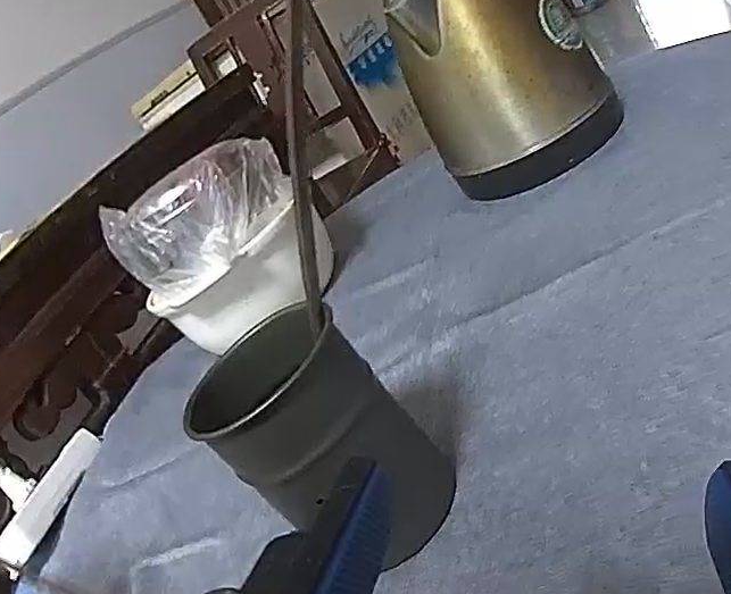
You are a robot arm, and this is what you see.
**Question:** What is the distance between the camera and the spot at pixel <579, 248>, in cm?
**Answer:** 41.5 centimeters.

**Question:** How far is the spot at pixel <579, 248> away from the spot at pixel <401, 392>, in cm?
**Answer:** 14.0 centimeters.

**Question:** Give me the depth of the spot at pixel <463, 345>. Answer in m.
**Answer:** 0.403 meters.

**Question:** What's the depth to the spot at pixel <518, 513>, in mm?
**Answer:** 273 millimeters.

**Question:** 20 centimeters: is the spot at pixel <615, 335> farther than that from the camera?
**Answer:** Yep.

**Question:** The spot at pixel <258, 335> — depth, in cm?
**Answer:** 32.6 centimeters.

